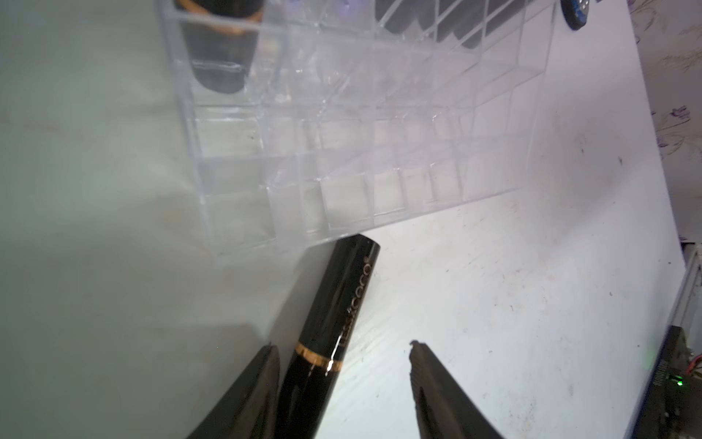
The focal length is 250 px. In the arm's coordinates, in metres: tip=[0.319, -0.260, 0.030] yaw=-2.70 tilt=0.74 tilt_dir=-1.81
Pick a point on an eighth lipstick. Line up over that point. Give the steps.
Eighth lipstick: pixel (333, 323)
Where the gripper would land: (341, 351)
Gap right in the picture ≈ -0.003 m
Gap up in the picture ≈ 0.012 m
Picture right, in the arm's axes = (cos(yaw), sin(yaw)) = (cos(-2.70), sin(-2.70)) = (-0.904, -0.427)
Picture up, in the arm's axes = (-sin(yaw), cos(yaw)) = (0.427, -0.904)
Move = gap right * picture right + gap up * picture up = -0.003 * (-0.904, -0.427) + 0.012 * (0.427, -0.904) = (0.008, -0.010) m
Goal = tip + move = (0.319, -0.260) + (0.008, -0.010) = (0.327, -0.270) m
Distance to move = sqrt(0.008^2 + (-0.010)^2) = 0.013 m
Lined up before moving (within 0.02 m)? 0.013 < 0.02, so yes
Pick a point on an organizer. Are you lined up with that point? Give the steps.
Organizer: pixel (379, 190)
Where the gripper would land: (341, 351)
Gap right in the picture ≈ 0.028 m
Gap up in the picture ≈ 0.065 m
Picture right, in the arm's axes = (cos(yaw), sin(yaw)) = (cos(-2.70), sin(-2.70)) = (-0.904, -0.427)
Picture up, in the arm's axes = (-sin(yaw), cos(yaw)) = (0.427, -0.904)
Move = gap right * picture right + gap up * picture up = 0.028 * (-0.904, -0.427) + 0.065 * (0.427, -0.904) = (0.002, -0.071) m
Goal = tip + move = (0.319, -0.260) + (0.002, -0.071) = (0.321, -0.331) m
Distance to move = sqrt(0.002^2 + (-0.071)^2) = 0.071 m
Lined up (within 0.02 m)? 0.071 >= 0.02, so no
